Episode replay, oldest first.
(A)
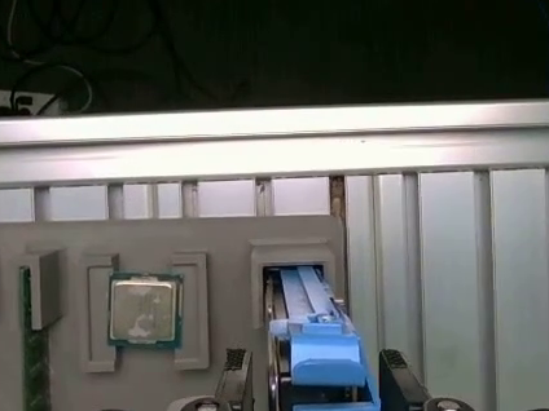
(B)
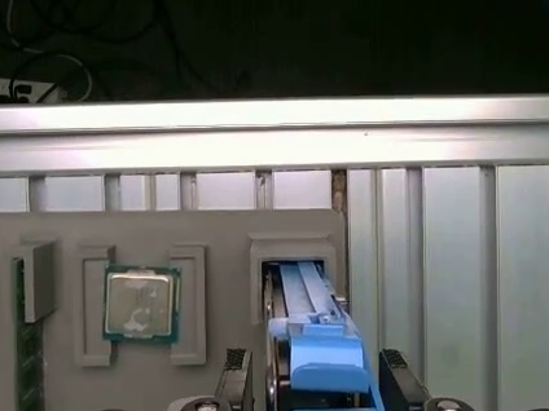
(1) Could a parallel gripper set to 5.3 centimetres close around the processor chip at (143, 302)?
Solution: yes
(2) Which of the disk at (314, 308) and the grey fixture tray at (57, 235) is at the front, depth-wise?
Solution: the disk
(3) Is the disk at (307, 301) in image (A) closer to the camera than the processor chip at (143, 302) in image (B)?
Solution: yes
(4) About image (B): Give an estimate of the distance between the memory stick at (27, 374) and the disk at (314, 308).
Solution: 16.4 centimetres
